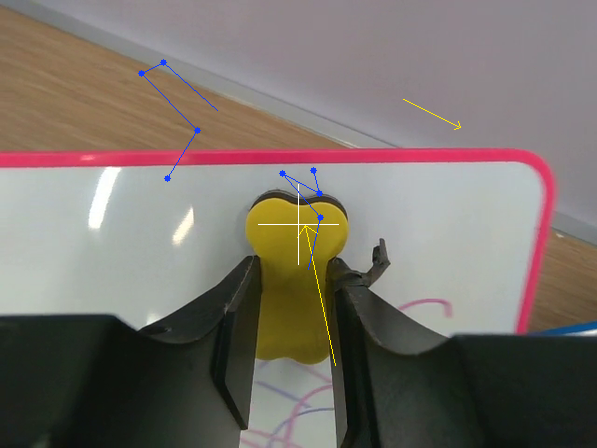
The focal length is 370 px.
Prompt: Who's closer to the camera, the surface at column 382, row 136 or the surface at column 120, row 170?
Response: surface at column 120, row 170

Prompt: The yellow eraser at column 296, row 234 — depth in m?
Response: 0.134

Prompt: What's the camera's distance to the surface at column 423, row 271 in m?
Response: 0.168

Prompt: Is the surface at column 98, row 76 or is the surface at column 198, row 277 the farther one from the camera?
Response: surface at column 98, row 76

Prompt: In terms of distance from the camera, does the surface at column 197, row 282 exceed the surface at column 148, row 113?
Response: no

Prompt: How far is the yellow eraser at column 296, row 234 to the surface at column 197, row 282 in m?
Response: 0.051

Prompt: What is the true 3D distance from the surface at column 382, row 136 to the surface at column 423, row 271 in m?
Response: 0.273

